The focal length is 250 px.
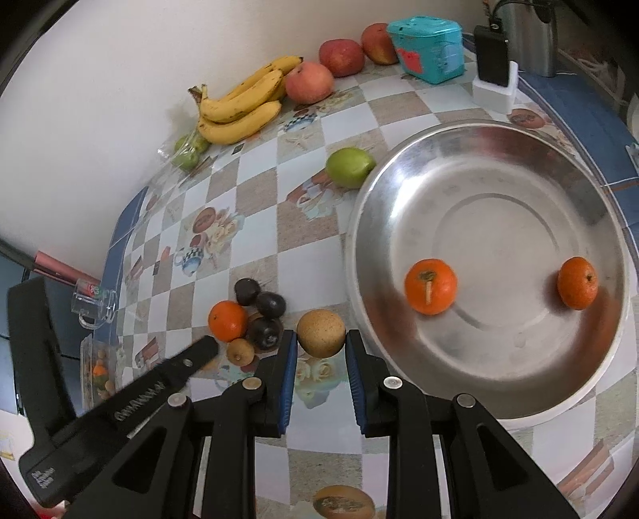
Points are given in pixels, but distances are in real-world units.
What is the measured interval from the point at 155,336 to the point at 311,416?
273 mm

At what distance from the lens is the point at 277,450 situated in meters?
0.173

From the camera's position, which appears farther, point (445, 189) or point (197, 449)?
point (445, 189)

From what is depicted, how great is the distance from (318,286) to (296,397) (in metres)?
0.096

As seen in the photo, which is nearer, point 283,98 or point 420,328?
point 420,328

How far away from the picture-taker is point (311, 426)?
0.557 feet

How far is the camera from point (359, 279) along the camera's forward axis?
0.525 feet

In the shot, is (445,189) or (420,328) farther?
(445,189)

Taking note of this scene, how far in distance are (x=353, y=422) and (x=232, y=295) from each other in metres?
0.173

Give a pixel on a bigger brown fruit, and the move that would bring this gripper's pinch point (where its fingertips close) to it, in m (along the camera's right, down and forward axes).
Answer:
[320, 333], offset (0.000, -0.009, -0.015)

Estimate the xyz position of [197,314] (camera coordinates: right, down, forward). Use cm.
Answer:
(-14.5, 4.8, 26.7)

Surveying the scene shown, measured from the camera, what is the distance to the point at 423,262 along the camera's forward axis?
14.9cm

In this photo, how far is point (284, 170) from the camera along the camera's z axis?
27.2cm

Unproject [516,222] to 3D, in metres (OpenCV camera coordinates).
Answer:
(0.158, -0.042, 0.144)

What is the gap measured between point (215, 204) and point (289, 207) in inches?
5.47

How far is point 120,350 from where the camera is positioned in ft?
1.173

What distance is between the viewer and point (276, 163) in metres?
0.282

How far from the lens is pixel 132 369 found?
0.316m
